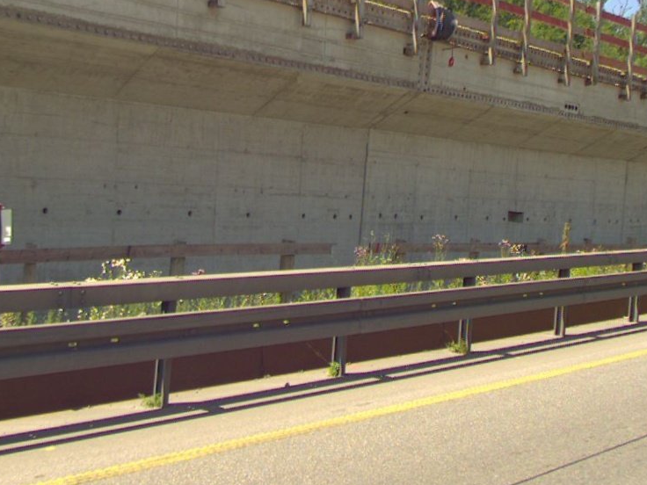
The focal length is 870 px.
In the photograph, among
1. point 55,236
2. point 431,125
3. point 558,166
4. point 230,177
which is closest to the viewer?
point 55,236

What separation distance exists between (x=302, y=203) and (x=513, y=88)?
4.89 metres

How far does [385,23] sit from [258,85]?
242 centimetres

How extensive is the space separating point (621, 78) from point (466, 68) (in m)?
5.80

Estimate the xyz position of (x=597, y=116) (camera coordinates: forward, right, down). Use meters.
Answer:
(18.72, 5.55, -2.50)

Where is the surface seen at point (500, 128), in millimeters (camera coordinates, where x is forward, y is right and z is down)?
(17220, 3327, -2110)

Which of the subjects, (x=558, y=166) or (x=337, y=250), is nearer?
(x=337, y=250)

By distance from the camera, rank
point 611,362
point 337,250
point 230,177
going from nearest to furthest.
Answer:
point 611,362 → point 230,177 → point 337,250

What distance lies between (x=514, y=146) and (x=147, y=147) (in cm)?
928

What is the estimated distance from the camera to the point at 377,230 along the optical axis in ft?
50.1

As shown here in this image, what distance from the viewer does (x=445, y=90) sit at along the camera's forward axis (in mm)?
14710

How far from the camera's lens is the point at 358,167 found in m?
14.7

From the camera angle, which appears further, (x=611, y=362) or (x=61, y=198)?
(x=61, y=198)

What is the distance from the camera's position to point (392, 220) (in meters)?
15.6

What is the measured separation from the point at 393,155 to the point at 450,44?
6.67 ft

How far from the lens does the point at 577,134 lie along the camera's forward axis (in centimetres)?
1925

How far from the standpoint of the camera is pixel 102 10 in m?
9.66

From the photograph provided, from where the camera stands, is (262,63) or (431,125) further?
(431,125)

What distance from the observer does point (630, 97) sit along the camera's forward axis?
1975cm

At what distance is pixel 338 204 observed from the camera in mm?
14451

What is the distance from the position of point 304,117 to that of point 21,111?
4.90 m

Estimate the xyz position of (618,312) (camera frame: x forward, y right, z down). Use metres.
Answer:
(13.70, 4.31, 0.98)

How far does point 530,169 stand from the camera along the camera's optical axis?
18902 mm
